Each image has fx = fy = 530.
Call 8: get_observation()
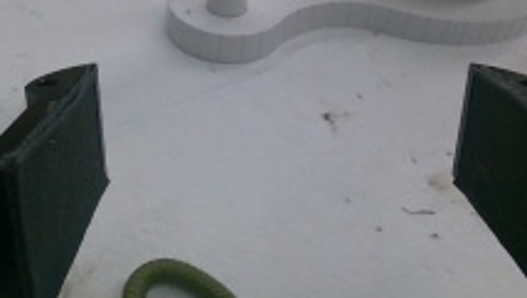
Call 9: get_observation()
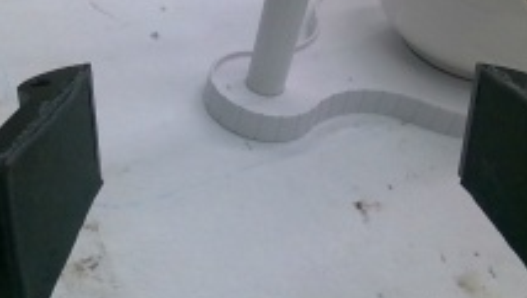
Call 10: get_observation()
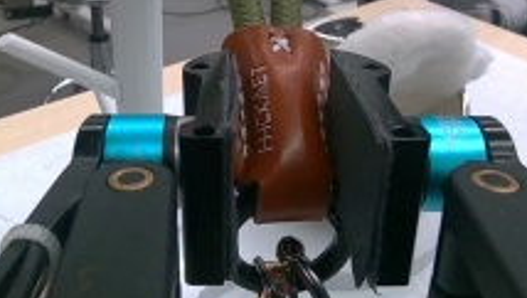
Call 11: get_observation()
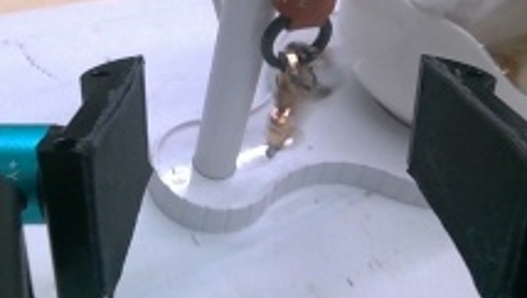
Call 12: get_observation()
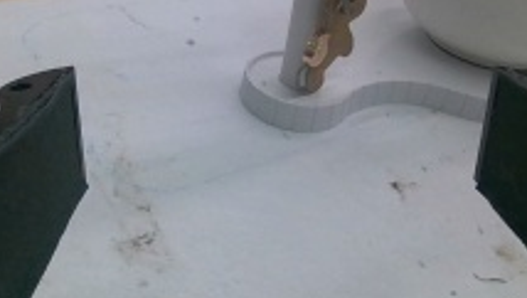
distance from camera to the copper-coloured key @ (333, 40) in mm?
~265 mm

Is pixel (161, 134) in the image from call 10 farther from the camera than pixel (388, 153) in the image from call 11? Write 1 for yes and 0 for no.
0

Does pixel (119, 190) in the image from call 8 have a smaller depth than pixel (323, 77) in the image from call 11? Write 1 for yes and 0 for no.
1

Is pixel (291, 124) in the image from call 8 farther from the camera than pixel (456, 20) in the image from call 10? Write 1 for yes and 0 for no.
0

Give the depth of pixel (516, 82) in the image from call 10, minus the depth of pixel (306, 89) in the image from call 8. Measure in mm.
323 mm

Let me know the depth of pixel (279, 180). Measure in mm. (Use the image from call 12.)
~240 mm

